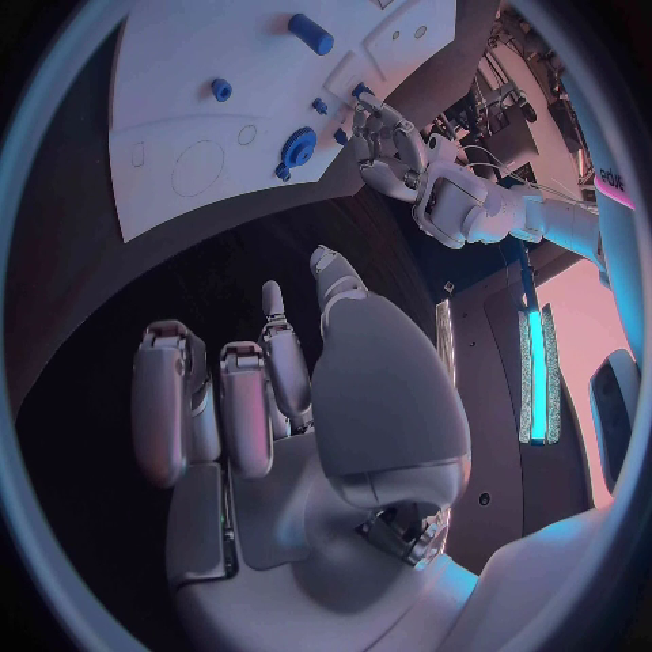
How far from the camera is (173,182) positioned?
12.6 centimetres

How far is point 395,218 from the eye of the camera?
86.54 inches

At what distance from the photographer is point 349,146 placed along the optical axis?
0.33 meters

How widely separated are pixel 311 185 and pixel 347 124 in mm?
163

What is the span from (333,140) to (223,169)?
0.21 meters

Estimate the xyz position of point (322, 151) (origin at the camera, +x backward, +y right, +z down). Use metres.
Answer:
(-0.285, 0.003, -0.263)

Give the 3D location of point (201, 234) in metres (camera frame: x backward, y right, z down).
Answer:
(-0.240, -0.189, -0.116)

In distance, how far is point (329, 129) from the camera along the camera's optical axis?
0.24m

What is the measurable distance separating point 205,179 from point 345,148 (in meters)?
0.31

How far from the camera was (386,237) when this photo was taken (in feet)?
6.26

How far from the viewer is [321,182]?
1.380 ft

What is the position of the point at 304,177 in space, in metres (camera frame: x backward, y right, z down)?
(-0.334, -0.034, -0.248)

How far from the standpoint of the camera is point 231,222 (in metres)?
0.28

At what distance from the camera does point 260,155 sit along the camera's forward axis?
0.19 metres

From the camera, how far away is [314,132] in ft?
0.70
